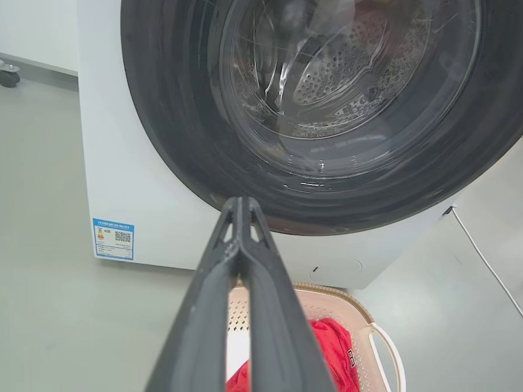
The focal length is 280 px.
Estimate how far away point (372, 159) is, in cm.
37.6
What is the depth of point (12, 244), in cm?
50.5
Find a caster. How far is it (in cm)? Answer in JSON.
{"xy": [7, 78], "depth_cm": 81.5}
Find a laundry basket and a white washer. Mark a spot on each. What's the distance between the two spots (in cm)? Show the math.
Laundry basket: at (325, 301), depth ≈ 45.3 cm
White washer: at (353, 149), depth ≈ 38.5 cm
Gap across the image ≈ 23.9 cm
Depth gap = 45.3 − 38.5 = 6.8 cm
Total distance = √(gap across the image² + depth gap²) = √(23.9² + 6.8²) = 24.8 cm
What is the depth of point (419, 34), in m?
0.315
